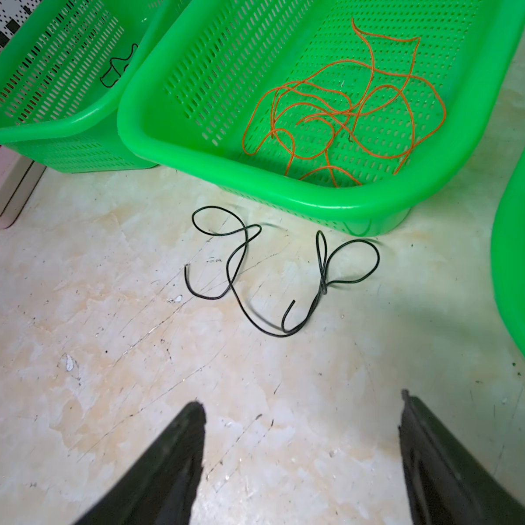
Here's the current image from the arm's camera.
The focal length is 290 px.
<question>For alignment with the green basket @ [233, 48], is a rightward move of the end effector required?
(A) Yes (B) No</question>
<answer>B</answer>
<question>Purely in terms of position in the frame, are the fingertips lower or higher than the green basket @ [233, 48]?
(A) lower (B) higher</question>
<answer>A</answer>
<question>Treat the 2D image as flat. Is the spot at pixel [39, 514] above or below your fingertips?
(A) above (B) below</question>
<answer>B</answer>
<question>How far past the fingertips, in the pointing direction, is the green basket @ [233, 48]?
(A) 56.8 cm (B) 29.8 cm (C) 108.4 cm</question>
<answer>B</answer>
